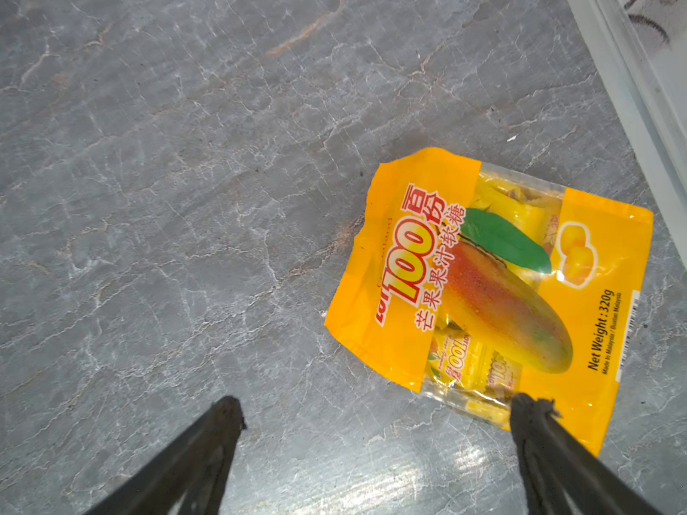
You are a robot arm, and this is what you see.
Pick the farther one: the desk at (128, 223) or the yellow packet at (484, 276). the desk
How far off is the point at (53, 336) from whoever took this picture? 25 centimetres
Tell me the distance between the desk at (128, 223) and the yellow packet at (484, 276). 27 centimetres
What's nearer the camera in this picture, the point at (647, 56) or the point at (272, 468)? the point at (272, 468)
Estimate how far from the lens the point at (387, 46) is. 25 centimetres
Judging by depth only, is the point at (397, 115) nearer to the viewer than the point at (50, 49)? yes
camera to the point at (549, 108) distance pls 23 centimetres
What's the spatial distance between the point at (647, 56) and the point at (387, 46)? 27 centimetres
